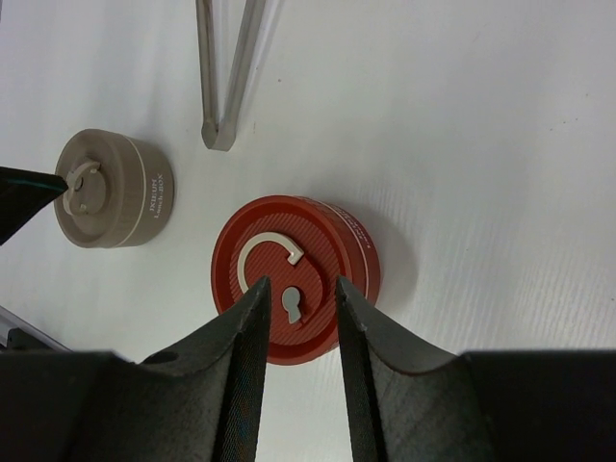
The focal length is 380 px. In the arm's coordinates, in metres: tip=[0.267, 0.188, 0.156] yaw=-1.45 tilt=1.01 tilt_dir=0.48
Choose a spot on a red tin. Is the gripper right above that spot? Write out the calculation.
Red tin: at (296, 279)
Where the gripper would land: (399, 267)
Gap right in the picture ≈ -0.051 m
Gap up in the picture ≈ -0.006 m
Picture right, in the arm's axes = (cos(yaw), sin(yaw)) = (cos(-1.45), sin(-1.45)) = (0.121, -0.993)
Picture up, in the arm's axes = (-sin(yaw), cos(yaw)) = (0.993, 0.121)
Move = gap right × picture right + gap up × picture up = -0.051 × (0.121, -0.993) + (-0.006) × (0.993, 0.121) = (-0.012, 0.050) m
Goal = tip + move = (0.267, 0.188) + (-0.012, 0.050) = (0.255, 0.238) m
Length of the move = √((-0.012)² + 0.050²) = 0.051 m
Lined up (within 0.02 m)? 0.051 ≥ 0.02, so no
